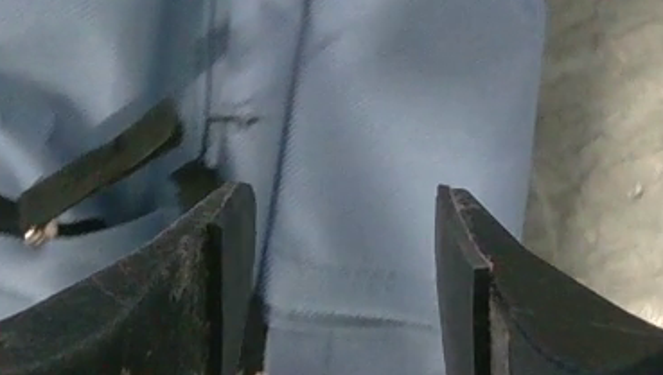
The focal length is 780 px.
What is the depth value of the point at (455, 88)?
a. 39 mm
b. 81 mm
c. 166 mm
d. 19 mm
c

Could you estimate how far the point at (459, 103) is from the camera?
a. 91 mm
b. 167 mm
b

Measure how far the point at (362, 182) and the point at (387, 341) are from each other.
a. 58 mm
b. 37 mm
b

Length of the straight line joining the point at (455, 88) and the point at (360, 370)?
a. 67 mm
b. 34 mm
a

